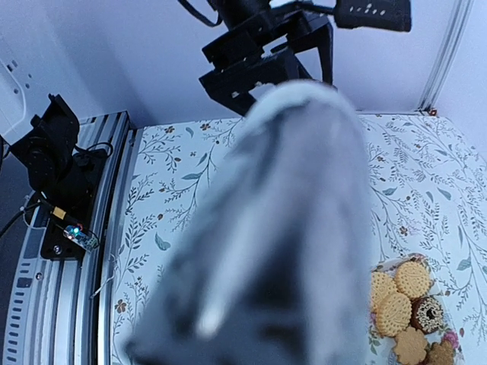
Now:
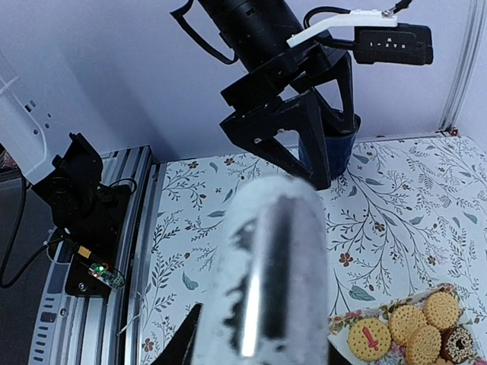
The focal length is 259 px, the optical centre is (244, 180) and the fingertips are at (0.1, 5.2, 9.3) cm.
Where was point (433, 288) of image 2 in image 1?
[404, 257]
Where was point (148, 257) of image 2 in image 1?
[122, 220]
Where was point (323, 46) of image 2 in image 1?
[304, 12]
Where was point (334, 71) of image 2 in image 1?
[315, 36]
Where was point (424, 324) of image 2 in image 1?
[395, 291]
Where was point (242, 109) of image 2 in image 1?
[221, 66]
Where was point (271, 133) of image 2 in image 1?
[248, 86]
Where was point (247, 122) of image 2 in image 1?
[226, 75]
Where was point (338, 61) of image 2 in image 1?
[320, 28]
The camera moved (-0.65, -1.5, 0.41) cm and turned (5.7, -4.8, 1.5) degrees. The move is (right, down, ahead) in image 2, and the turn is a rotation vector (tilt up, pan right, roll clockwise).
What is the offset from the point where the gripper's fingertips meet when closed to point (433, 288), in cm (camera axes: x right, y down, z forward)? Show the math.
Match in image 1: (404, 257)
Lens distortion: too large to triangulate
Depth ≈ 23.0 cm
Right of the camera ≈ 22.2 cm
Down from the camera ≈ 12.7 cm
From the fingertips = (right, down, depth) - fingertips = (22.2, 12.7, 23.0) - (0.1, 5.2, 9.3) = (22.1, 7.5, 13.7) cm
Is that point where the fingertips would close? no
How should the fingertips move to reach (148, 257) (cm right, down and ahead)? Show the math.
Match in image 1: (122, 220)
Lens distortion: too large to triangulate
Depth ≈ 31.7 cm
Right of the camera ≈ -12.7 cm
Down from the camera ≈ 10.1 cm
From the fingertips = (right, down, depth) - fingertips = (-12.7, 10.1, 31.7) - (0.1, 5.2, 9.3) = (-12.8, 4.9, 22.4) cm
Is that point where the fingertips would close? no
